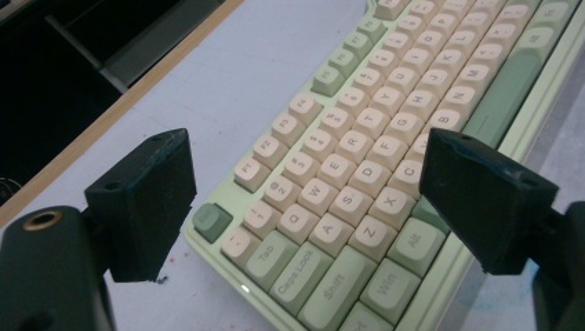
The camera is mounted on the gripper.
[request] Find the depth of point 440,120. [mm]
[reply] approximately 163 mm
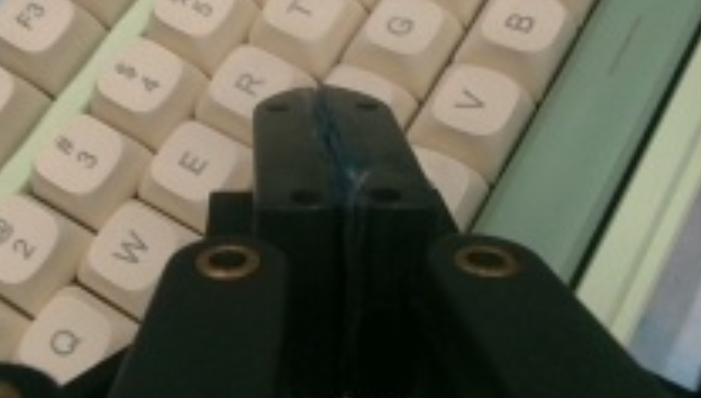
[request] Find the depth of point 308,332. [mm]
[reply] approximately 89 mm
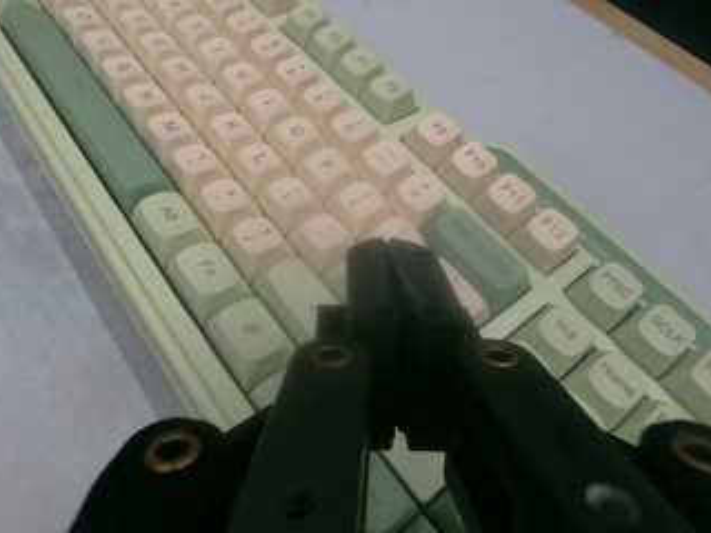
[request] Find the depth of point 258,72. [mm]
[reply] approximately 196 mm
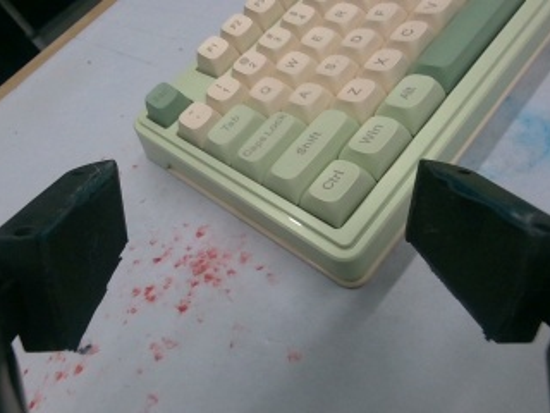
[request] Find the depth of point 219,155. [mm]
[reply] approximately 161 mm
